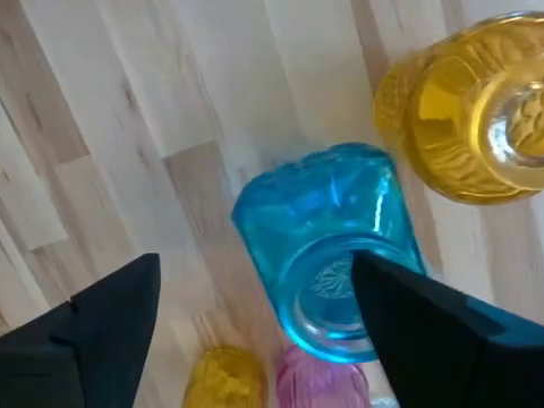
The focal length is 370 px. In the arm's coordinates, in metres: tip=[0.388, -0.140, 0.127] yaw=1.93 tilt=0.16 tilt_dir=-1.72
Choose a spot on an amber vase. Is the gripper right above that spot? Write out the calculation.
Amber vase: pixel (487, 108)
Going straight down, the gripper lands at: (262, 233)
Offset right in the picture ~ 0.074 m
Offset up in the picture ~ 0.045 m
Picture right, in the arm's axes = (cos(yaw), sin(yaw)) = (cos(1.93), sin(1.93)) = (-0.352, 0.936)
Picture up, in the arm's axes = (-sin(yaw), cos(yaw)) = (-0.936, -0.352)
Move = offset right * picture right + offset up * picture up = 0.074 * (-0.352, 0.936) + 0.045 * (-0.936, -0.352) = (-0.068, 0.053) m
New position = tip + move = (0.388, -0.140) + (-0.068, 0.053) = (0.320, -0.087) m
Distance to move = sqrt((-0.068)**2 + 0.053**2) = 0.086 m
Lined up (within 0.02 m)? 0.086 >= 0.02, so no
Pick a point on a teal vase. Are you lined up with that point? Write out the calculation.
Teal vase: pixel (329, 266)
Going straight down, the gripper lands at: (262, 233)
Offset right in the picture ~ 0.023 m
Offset up in the picture ~ -0.005 m
Picture right, in the arm's axes = (cos(yaw), sin(yaw)) = (cos(1.93), sin(1.93)) = (-0.352, 0.936)
Picture up, in the arm's axes = (-sin(yaw), cos(yaw)) = (-0.936, -0.352)
Move = offset right * picture right + offset up * picture up = 0.023 * (-0.352, 0.936) + (-0.005) * (-0.936, -0.352) = (-0.003, 0.023) m
New position = tip + move = (0.388, -0.140) + (-0.003, 0.023) = (0.385, -0.117) m
Distance to move = sqrt((-0.003)**2 + 0.023**2) = 0.023 m
Lined up (within 0.02 m)? 0.023 >= 0.02, so no
